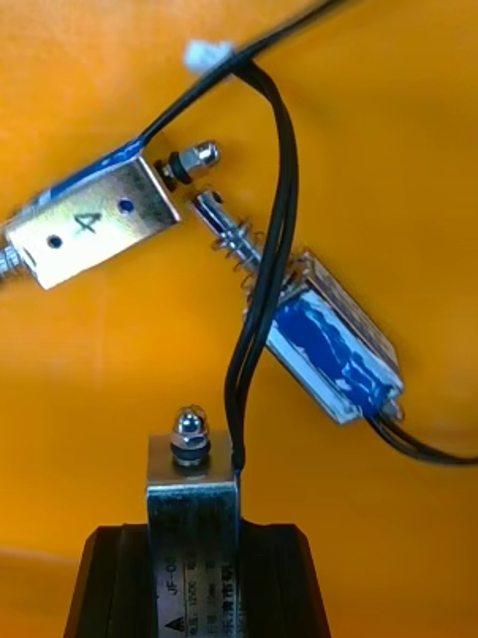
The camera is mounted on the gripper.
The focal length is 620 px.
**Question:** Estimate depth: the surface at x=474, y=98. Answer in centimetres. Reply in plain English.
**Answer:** The depth of the surface at x=474, y=98 is 11 centimetres.

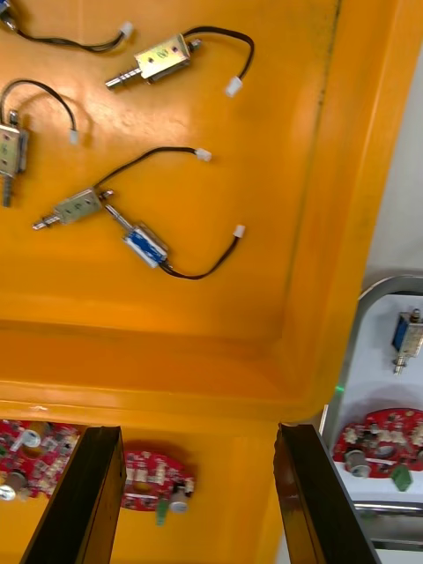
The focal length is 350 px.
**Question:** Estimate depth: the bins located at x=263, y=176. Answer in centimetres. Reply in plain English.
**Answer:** The depth of the bins located at x=263, y=176 is 23 centimetres.

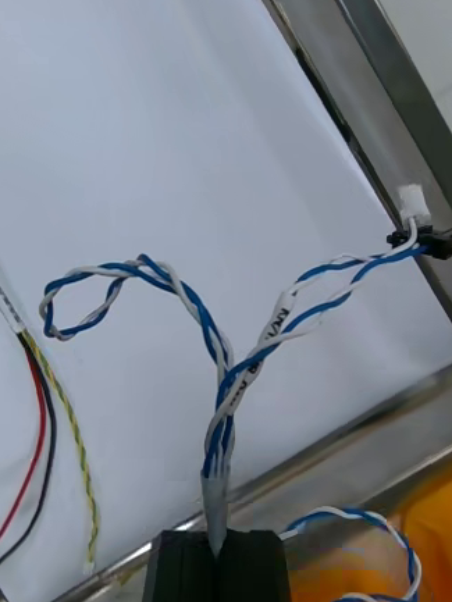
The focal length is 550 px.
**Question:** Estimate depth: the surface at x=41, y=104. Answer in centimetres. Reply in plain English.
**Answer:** The depth of the surface at x=41, y=104 is 20 centimetres.

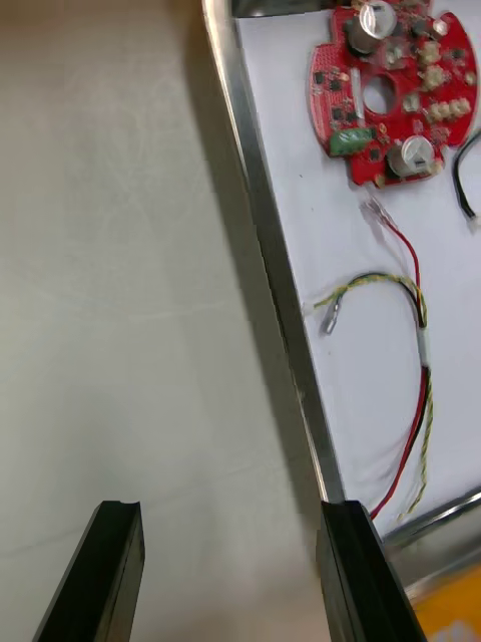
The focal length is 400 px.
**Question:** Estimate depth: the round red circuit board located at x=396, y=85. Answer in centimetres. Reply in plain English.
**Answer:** The depth of the round red circuit board located at x=396, y=85 is 21 centimetres.

